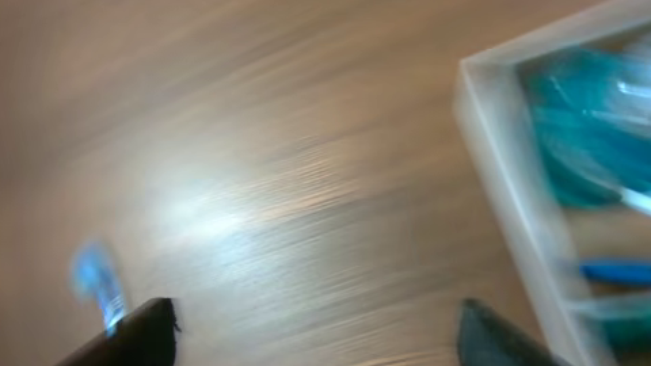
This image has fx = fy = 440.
The camera's distance to the point at x=556, y=83 comes out to 30.3 cm.
Of the point at x=623, y=153 and the point at x=530, y=361, the one farther from the camera is the point at x=623, y=153.
The picture puts the point at x=136, y=48 at a depth of 41.0 cm.
The point at x=376, y=148 is at a depth of 34.1 cm.
A straight line from the point at x=353, y=30 to the point at x=240, y=213 would be 17.7 cm long.
Relative to the camera, the point at x=353, y=30 sits at a depth of 35.6 cm.
Measured from the camera, the point at x=240, y=213 is 36.4 cm away.
